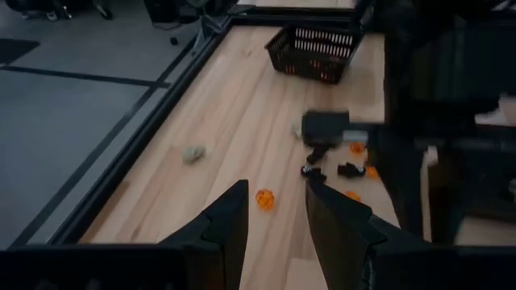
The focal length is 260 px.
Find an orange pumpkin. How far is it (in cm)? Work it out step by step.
Pixel: (264, 196)
Edges: (265, 189), (265, 209)
Apparent span = 209 - 189 = 20 px
True span ≈ 2.4 cm
Depth = focal length * true span / apparent span = 260 * 2.4 / 20 = 31.2 cm
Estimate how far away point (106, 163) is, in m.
1.511
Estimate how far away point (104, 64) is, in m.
2.279
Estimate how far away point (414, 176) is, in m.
0.173
